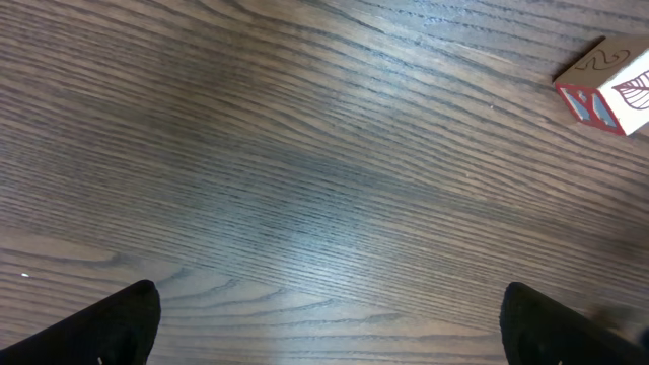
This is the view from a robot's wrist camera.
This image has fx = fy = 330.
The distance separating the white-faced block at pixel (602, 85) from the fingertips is 6 in.
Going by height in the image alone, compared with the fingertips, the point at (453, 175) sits higher.
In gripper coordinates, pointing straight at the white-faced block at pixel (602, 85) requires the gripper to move up.
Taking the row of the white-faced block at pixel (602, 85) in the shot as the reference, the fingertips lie below it.
